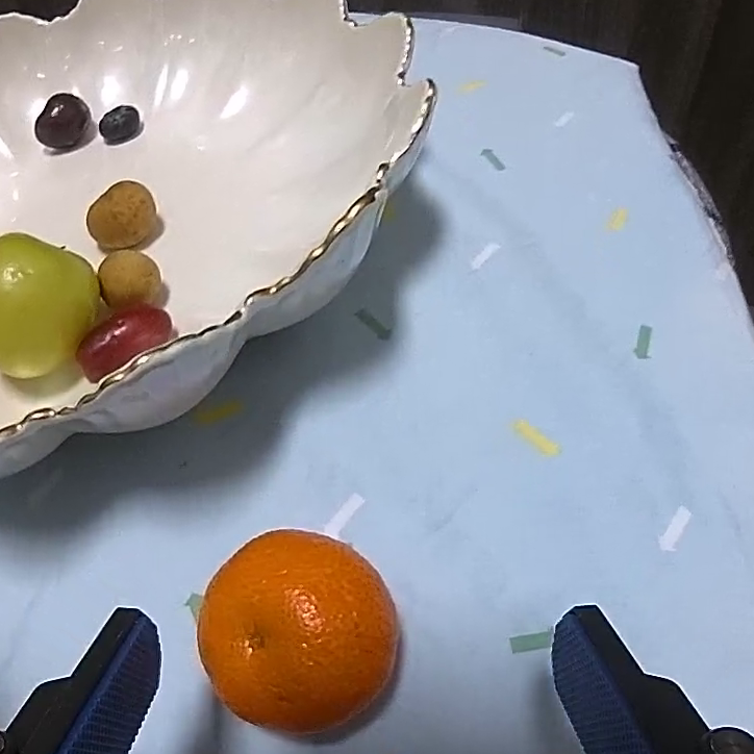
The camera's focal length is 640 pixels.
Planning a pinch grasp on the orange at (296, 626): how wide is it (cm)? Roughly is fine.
5 cm
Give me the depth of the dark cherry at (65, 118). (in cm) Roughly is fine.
27 cm
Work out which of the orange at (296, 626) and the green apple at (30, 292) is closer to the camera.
The orange
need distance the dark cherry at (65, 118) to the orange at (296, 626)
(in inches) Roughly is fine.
11 in
